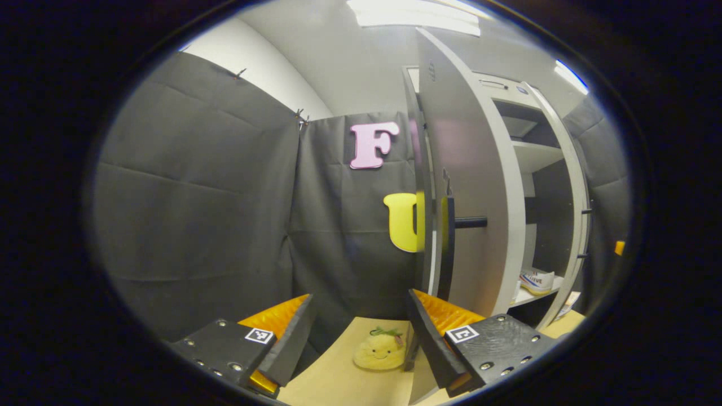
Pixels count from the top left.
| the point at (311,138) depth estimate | 1230 millimetres |
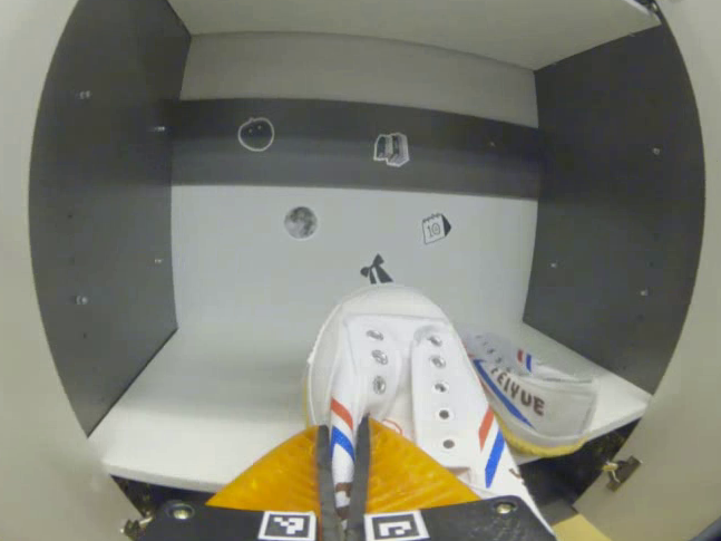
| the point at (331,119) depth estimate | 299 millimetres |
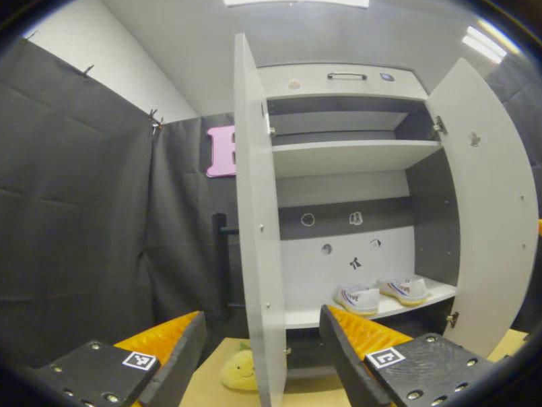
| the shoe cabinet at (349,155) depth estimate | 595 millimetres |
